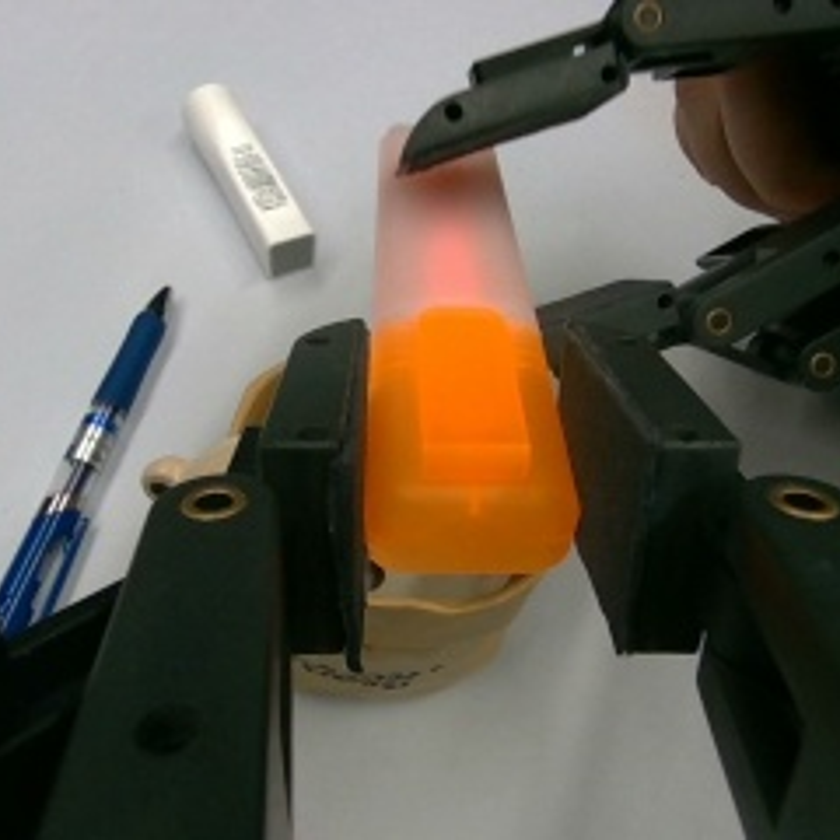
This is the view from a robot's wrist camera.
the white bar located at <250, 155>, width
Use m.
Roughly 0.022 meters.

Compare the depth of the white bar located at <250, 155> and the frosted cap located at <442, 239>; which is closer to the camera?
The frosted cap, by the look of it.

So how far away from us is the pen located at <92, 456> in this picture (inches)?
The depth is 9.2 inches.

